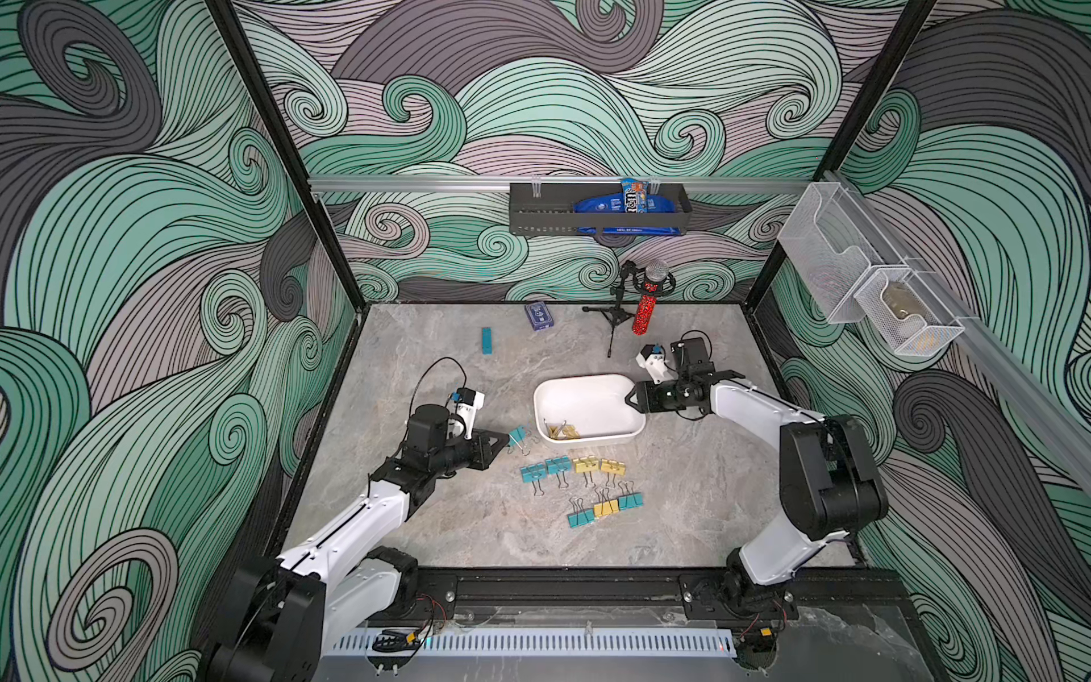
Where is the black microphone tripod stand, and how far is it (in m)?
(628, 278), 1.025 m
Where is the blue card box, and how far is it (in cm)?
(540, 317), 118.0 cm
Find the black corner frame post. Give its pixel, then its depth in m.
(916, 13), 0.716 m
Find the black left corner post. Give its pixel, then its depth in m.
(222, 10), 0.713 m
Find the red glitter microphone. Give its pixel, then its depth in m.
(658, 270), 0.922 m
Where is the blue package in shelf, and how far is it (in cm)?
(614, 202), 93.8 cm
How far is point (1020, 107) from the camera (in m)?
0.577
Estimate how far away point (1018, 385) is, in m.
0.552
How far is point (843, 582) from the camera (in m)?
0.776
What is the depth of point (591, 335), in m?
1.160
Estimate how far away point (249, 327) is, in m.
0.810
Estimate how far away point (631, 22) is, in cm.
75.1
